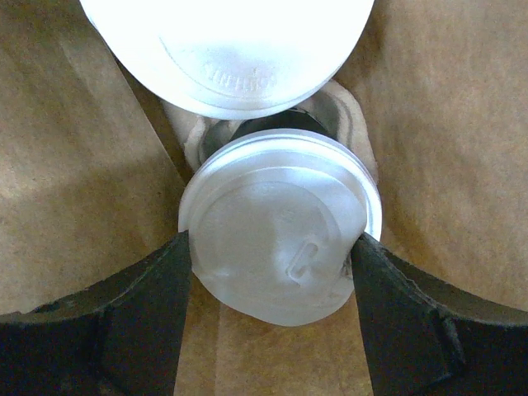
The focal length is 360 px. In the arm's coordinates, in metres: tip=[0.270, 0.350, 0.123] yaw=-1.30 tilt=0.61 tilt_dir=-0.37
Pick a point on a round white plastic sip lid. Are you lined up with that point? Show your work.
Round white plastic sip lid: at (281, 205)
Spot straight below the gripper: (272, 239)
Gap right in the picture ≈ 0.001 m
Gap up in the picture ≈ 0.018 m
Picture right, in the arm's axes = (cos(yaw), sin(yaw)) = (cos(-1.30), sin(-1.30)) = (0.267, -0.964)
Picture up, in the arm's axes = (-sin(yaw), cos(yaw)) = (0.964, 0.267)
Move = gap right × picture right + gap up × picture up = 0.001 × (0.267, -0.964) + 0.018 × (0.964, 0.267) = (0.018, 0.004) m
Goal = tip + move = (0.270, 0.350) + (0.018, 0.004) = (0.288, 0.354) m
Length of the move = √(0.018² + 0.004²) = 0.018 m
Lined up (within 0.02 m)? 0.018 < 0.02, so yes
